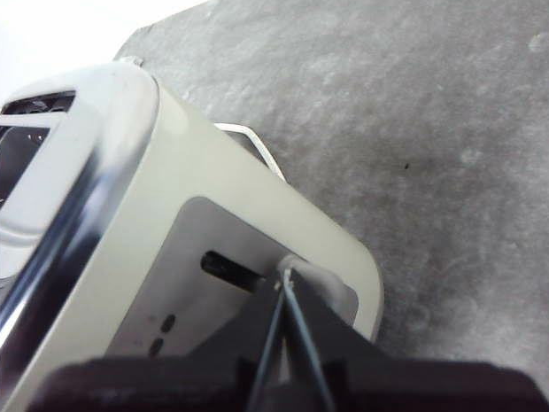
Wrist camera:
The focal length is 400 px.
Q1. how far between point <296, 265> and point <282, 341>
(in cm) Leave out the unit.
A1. 4.4

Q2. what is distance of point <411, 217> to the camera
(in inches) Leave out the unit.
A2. 9.8

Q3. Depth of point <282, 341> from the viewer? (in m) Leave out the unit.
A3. 0.114

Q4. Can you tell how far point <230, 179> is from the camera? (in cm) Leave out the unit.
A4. 14.2

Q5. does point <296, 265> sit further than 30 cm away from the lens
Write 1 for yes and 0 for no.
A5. 0

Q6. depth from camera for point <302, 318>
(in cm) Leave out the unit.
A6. 9.6

